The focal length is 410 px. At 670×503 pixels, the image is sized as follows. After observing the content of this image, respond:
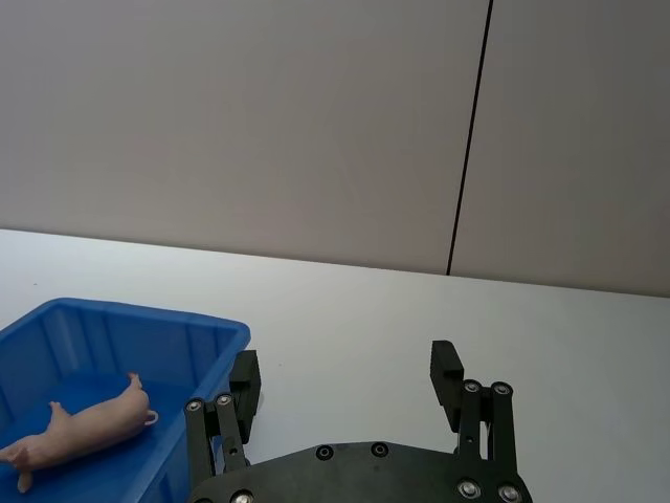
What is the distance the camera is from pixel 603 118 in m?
0.454

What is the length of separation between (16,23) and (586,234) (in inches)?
30.18

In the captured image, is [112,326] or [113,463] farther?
[112,326]

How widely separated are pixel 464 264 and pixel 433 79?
241 millimetres

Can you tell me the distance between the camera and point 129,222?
0.621 meters

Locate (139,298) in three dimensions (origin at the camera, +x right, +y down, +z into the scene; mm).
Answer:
(-230, 55, 487)

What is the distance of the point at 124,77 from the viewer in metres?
0.528

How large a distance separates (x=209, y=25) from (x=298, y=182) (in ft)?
0.701

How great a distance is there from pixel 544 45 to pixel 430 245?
0.857ft

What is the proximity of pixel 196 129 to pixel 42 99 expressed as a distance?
0.221 meters

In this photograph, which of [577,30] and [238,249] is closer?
[577,30]

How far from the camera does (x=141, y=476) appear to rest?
0.206m

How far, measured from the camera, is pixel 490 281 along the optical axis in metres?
0.548

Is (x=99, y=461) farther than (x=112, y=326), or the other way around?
(x=112, y=326)

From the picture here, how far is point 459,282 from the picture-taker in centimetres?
54.3

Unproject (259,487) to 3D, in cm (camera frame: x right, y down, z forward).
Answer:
(-2.0, 6.3, 11.0)

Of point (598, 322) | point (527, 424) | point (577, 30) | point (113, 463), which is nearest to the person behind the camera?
point (113, 463)

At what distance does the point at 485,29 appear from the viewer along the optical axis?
0.445 m

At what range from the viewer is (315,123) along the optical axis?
1.686ft

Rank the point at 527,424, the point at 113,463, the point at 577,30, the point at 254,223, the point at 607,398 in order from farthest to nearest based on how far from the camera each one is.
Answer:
the point at 254,223 → the point at 577,30 → the point at 607,398 → the point at 527,424 → the point at 113,463

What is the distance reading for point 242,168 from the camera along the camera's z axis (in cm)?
55.6

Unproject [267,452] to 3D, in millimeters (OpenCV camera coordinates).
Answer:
(-49, 148, 303)

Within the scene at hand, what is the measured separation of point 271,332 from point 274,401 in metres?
0.098
